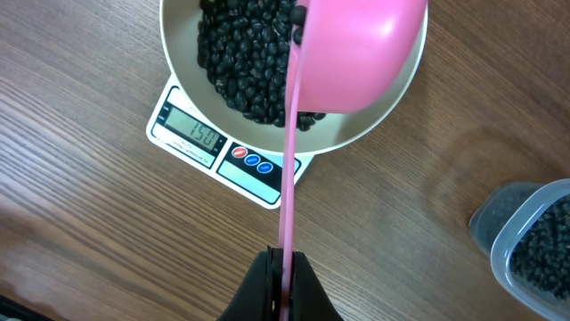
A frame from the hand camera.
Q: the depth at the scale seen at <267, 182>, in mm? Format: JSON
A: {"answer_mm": 288}
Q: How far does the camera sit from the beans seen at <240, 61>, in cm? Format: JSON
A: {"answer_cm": 22.5}
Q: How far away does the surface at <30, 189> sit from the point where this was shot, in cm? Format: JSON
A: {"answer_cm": 30.6}
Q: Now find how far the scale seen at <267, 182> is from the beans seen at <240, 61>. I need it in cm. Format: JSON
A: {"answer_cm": 11.8}
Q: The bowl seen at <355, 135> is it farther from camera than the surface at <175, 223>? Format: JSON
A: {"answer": false}
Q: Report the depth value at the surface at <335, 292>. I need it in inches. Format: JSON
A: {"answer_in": 13.2}
